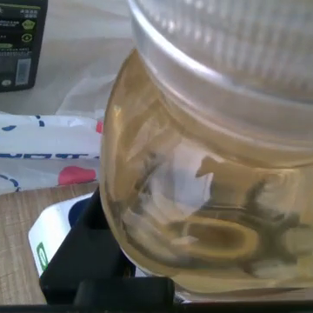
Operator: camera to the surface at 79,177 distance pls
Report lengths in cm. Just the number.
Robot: 22.4
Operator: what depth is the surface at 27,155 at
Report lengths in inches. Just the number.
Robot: 7.2
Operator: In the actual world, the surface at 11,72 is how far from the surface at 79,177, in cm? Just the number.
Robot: 11.1
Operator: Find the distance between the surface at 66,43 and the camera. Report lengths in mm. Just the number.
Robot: 292
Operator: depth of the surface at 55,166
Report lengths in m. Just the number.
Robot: 0.210
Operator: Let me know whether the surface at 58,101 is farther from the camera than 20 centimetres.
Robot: Yes
